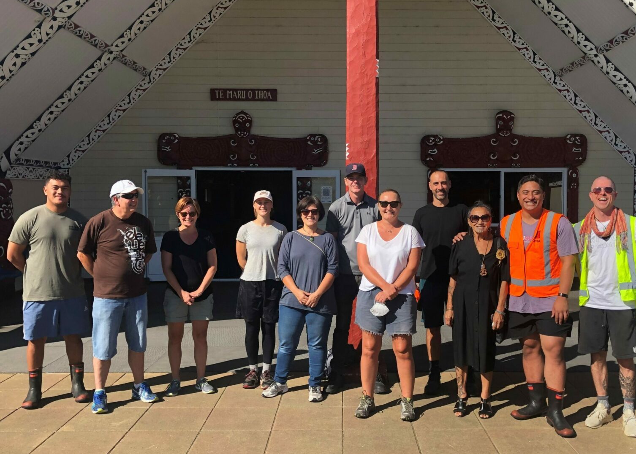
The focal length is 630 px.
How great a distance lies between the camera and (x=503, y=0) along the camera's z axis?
9.85m

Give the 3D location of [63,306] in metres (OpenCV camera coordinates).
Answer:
(-1.83, 0.58, 4.65)

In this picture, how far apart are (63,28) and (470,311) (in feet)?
20.1

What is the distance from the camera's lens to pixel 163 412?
440cm

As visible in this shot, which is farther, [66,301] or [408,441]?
[66,301]

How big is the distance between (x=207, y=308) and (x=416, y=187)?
21.7 ft

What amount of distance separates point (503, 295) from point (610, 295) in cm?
66

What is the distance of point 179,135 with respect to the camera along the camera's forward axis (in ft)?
35.7

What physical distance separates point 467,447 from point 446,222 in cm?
167

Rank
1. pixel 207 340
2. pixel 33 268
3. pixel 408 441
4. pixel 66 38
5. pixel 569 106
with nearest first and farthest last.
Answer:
pixel 408 441 → pixel 33 268 → pixel 207 340 → pixel 66 38 → pixel 569 106

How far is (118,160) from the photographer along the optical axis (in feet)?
35.9

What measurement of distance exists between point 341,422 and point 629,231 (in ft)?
7.24

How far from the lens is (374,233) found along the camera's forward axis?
169 inches

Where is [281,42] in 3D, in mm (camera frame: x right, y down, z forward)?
(-616, -3110, 10804)

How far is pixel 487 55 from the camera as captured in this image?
10.7m

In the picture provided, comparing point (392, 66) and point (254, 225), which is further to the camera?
point (392, 66)

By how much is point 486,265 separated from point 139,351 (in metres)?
2.54

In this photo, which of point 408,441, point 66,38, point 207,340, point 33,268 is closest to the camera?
point 408,441

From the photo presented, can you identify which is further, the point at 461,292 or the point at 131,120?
the point at 131,120

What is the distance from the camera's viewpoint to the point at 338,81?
10810 millimetres

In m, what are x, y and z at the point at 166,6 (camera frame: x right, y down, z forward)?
(-2.13, -3.11, 9.17)

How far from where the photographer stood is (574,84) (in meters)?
10.3

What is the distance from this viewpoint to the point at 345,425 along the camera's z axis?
4067 millimetres
